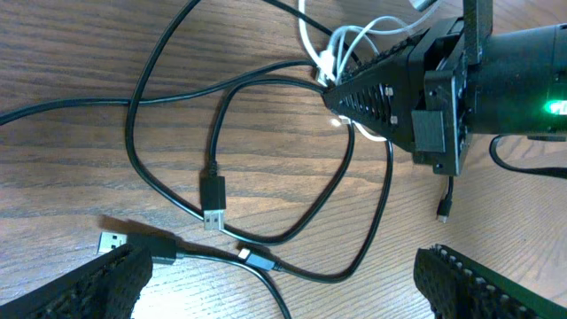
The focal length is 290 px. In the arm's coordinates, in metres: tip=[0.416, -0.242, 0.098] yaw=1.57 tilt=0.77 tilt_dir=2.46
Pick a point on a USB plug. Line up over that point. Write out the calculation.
USB plug: at (211, 197)
Going straight down, the gripper lands at: (199, 227)
Offset right in the picture ≈ 0.005 m
Offset up in the picture ≈ 0.020 m
Picture right, in the arm's axes = (cos(yaw), sin(yaw)) = (cos(1.57), sin(1.57)) = (0.001, 1.000)
Picture up, in the arm's axes = (-sin(yaw), cos(yaw)) = (-1.000, 0.001)
Move = offset right · picture right + offset up · picture up = 0.005 · (0.001, 1.000) + 0.020 · (-1.000, 0.001) = (-0.020, 0.005) m
Goal = tip + move = (0.416, -0.242) + (-0.020, 0.005) = (0.396, -0.237) m
Length of the move = √((-0.020)² + 0.005²) = 0.021 m
Lined up already (within 0.02 m)? 0.021 ≥ 0.02, so no
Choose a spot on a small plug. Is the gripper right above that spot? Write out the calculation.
Small plug: at (252, 260)
Going straight down, the gripper lands at: (199, 227)
Offset right in the picture ≈ 0.037 m
Offset up in the picture ≈ -0.024 m
Picture right, in the arm's axes = (cos(yaw), sin(yaw)) = (cos(1.57), sin(1.57)) = (0.001, 1.000)
Picture up, in the arm's axes = (-sin(yaw), cos(yaw)) = (-1.000, 0.001)
Move = offset right · picture right + offset up · picture up = 0.037 · (0.001, 1.000) + (-0.024) · (-1.000, 0.001) = (0.024, 0.037) m
Goal = tip + move = (0.416, -0.242) + (0.024, 0.037) = (0.440, -0.205) m
Length of the move = √(0.024² + 0.037²) = 0.044 m
Lined up (within 0.02 m)? 0.044 ≥ 0.02, so no
